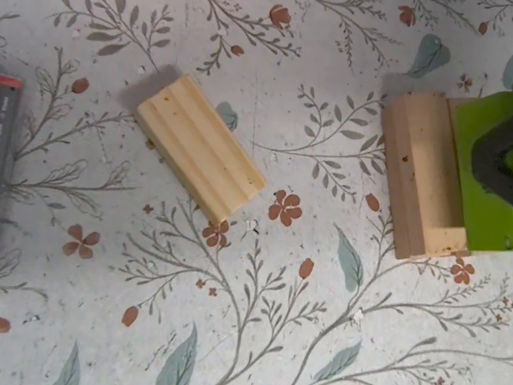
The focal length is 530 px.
The real-world length of the grooved pale block at [200, 149] comes to approximately 59 millimetres.
The camera depth at the grooved pale block at [200, 149] is 237 millimetres.
The real width of the grooved pale block at [200, 149] is roughly 30 millimetres.
Seen from the camera, the lime green block at [499, 228] lies at a depth of 227 millimetres.
